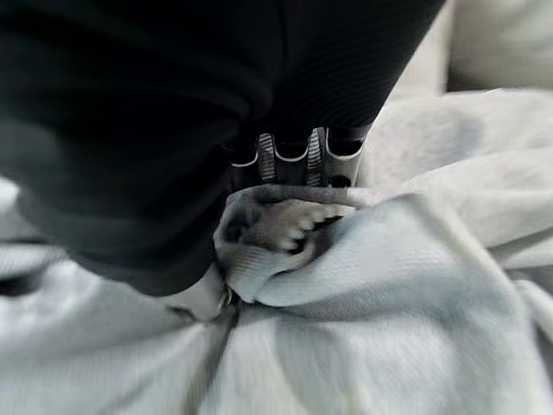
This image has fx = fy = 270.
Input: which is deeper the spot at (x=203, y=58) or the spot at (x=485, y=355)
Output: The spot at (x=485, y=355) is deeper.
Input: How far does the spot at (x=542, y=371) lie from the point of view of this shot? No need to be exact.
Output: 0.07m.
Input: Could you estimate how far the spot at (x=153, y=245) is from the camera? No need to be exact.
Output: The spot at (x=153, y=245) sits about 0.07m away.
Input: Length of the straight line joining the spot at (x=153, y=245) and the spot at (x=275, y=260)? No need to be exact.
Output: Just about 0.03m.
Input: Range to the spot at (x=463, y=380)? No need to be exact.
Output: I'd say 0.07m.
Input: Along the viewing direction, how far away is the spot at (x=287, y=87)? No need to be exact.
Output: 0.06m, roughly.
